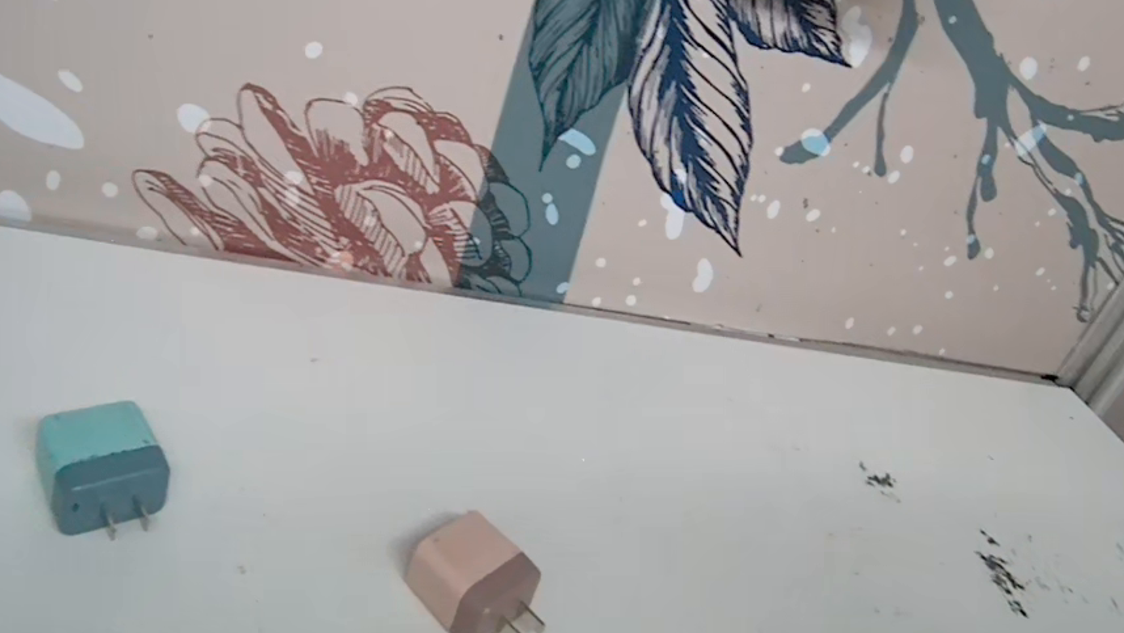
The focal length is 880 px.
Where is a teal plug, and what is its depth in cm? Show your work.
Pixel: (105, 471)
Endpoints: (89, 408), (117, 522)
Span in the image = √((117 - 89)² + (522 - 408)²) = 117 px
True span ≈ 4.8 cm
Distance = focal length × true span / span in the image = 880 × 4.8 / 117 = 36.1 cm
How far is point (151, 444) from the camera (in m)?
0.383
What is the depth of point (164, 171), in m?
0.560
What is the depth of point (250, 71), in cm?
54.9
